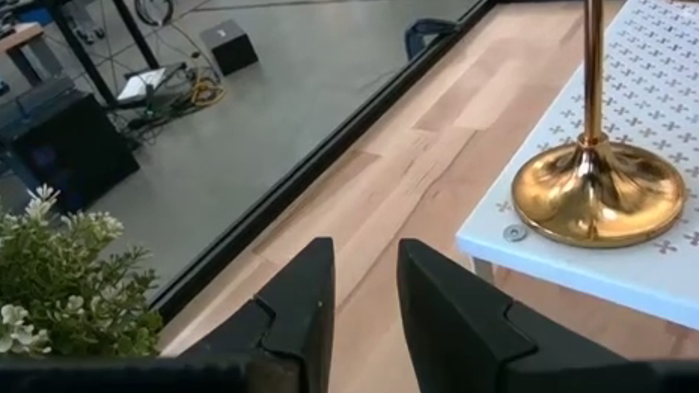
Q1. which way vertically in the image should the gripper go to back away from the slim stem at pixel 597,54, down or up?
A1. Down.

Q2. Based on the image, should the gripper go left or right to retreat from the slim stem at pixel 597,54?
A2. Left.

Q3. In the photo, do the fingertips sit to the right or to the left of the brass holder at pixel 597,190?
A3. Left.

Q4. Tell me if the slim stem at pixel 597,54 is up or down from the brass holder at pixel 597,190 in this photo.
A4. Up.

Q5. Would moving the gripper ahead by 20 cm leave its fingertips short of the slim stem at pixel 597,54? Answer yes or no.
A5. No.

